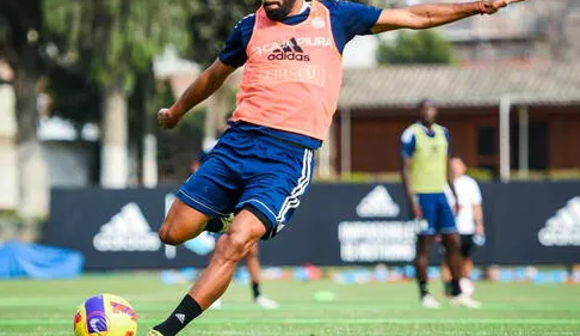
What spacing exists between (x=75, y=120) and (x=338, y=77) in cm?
3751

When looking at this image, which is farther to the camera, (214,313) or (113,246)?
(113,246)

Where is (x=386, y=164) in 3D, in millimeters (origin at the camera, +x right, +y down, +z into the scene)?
(3891, -145, 57308)

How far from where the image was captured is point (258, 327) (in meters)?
11.8

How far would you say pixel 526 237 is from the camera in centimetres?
2495

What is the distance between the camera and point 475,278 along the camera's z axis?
25842 mm

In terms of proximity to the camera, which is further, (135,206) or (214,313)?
(135,206)

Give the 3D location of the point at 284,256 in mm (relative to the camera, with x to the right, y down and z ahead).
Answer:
(-98, 1601, 25651)

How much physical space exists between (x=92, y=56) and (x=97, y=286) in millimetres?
10612

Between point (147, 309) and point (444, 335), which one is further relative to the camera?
point (147, 309)

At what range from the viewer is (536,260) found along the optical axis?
82.0 feet

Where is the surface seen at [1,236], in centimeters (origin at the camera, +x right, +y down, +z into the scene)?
(-619, 146, 3032)

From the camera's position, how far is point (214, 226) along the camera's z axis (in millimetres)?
8595

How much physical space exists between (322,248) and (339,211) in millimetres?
731

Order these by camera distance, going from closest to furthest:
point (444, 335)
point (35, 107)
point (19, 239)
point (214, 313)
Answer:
point (444, 335)
point (214, 313)
point (19, 239)
point (35, 107)

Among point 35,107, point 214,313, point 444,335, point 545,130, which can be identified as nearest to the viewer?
point 444,335

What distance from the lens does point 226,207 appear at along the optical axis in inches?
332

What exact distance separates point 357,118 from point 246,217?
49024 mm

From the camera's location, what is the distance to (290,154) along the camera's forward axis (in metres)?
8.32

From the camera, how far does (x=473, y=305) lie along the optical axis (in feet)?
51.6

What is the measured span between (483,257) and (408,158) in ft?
29.7

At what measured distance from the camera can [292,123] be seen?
830cm

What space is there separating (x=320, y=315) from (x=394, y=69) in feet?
151
